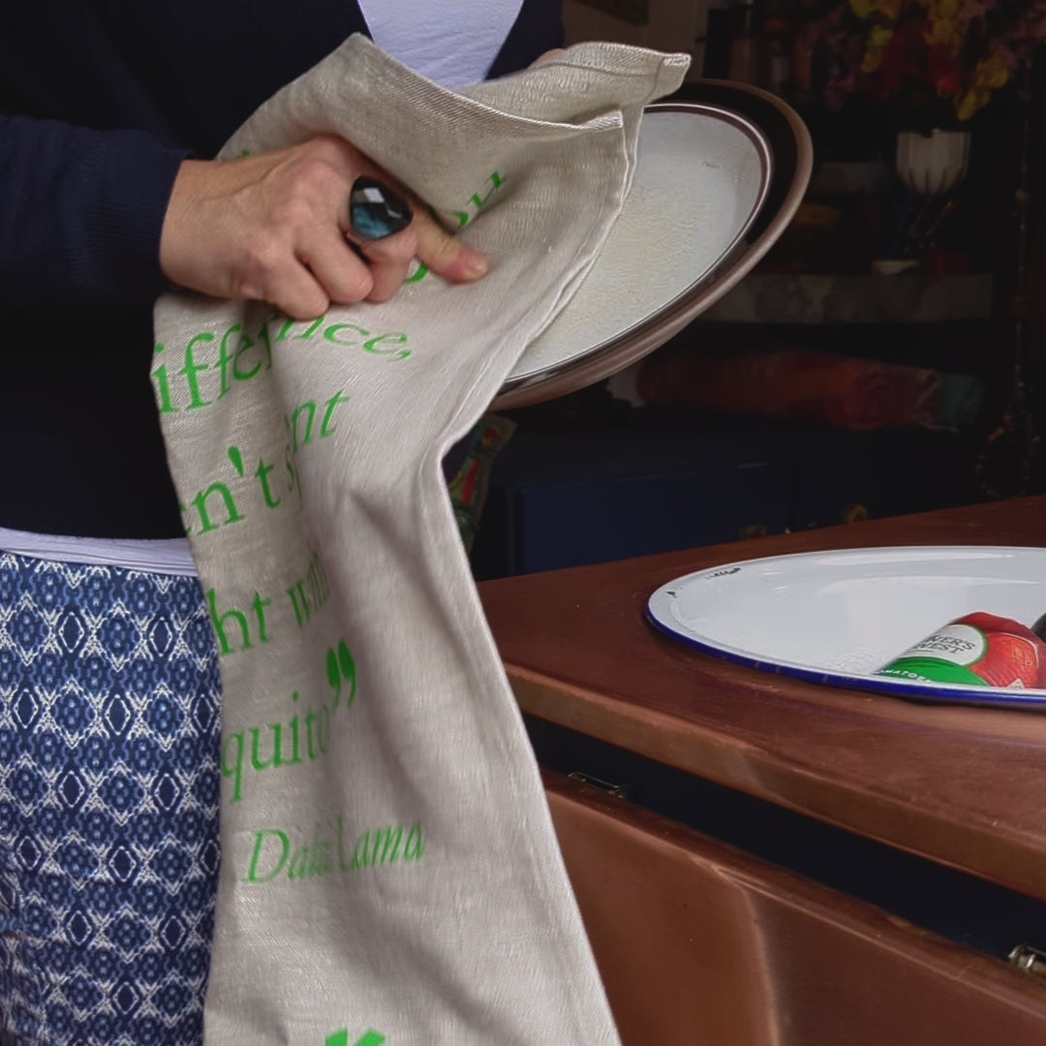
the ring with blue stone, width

2.4 centimeters

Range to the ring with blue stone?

97.6 centimeters

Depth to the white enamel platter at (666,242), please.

109.9 centimeters

